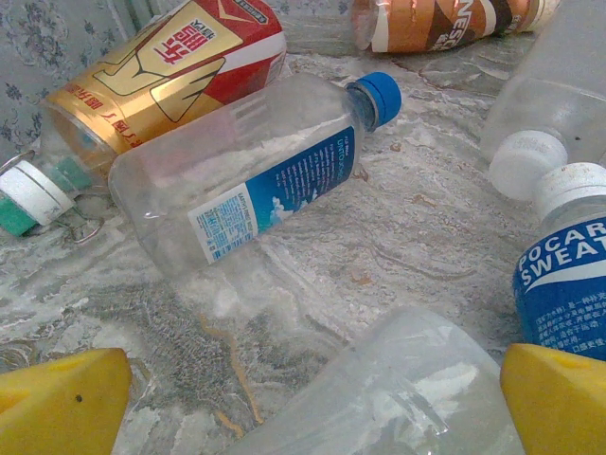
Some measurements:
- camera depth of point x=440, y=378: 139 mm
- depth of the plastic bottles at pixel x=256, y=180: 163 mm
- point x=304, y=71 depth: 304 mm
- nearer of point x=216, y=288 and point x=222, y=430: Point x=222, y=430
- more distant of point x=120, y=234 / point x=280, y=423: Point x=120, y=234
